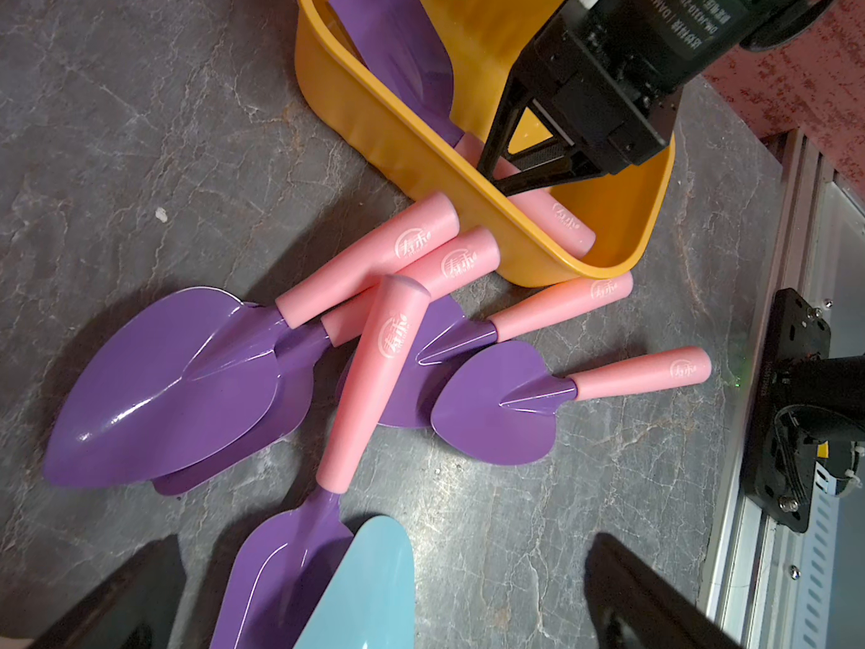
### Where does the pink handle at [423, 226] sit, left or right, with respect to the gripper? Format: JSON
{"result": "right"}

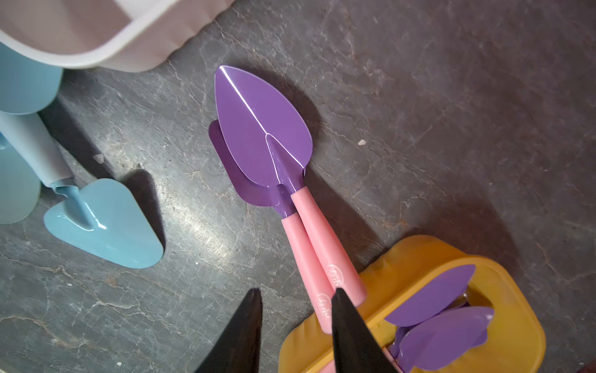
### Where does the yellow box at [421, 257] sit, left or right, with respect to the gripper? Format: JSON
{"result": "right"}

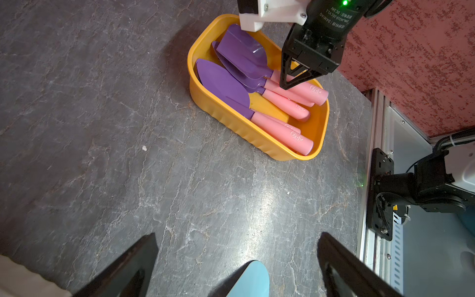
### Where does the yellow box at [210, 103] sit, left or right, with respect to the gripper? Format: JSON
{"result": "left"}

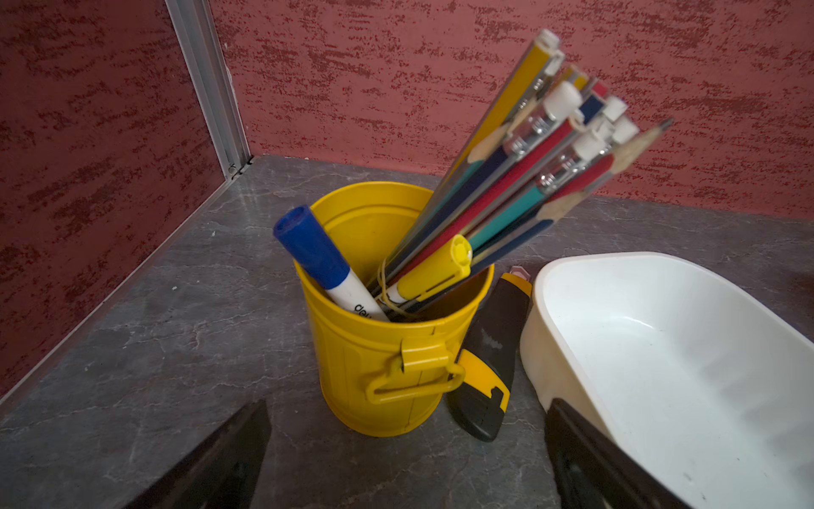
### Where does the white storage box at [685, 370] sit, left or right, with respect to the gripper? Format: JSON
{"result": "right"}

